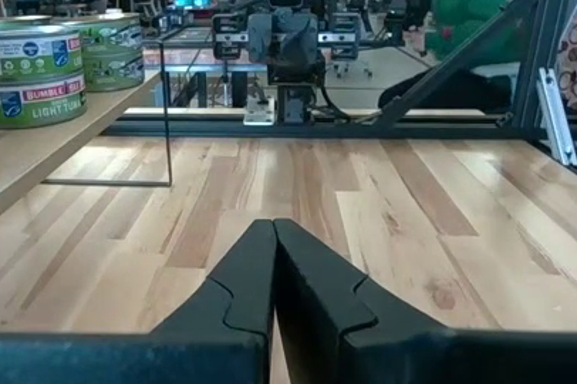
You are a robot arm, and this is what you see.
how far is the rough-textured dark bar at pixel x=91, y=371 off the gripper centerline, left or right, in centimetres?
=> 2.1 centimetres to the left
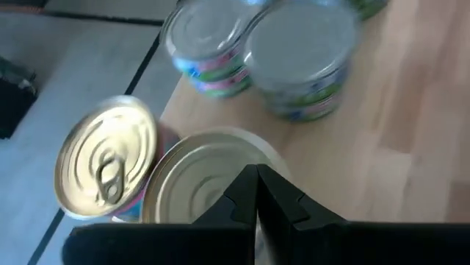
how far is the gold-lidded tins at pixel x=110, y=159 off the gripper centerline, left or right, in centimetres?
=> 9.5 centimetres to the left
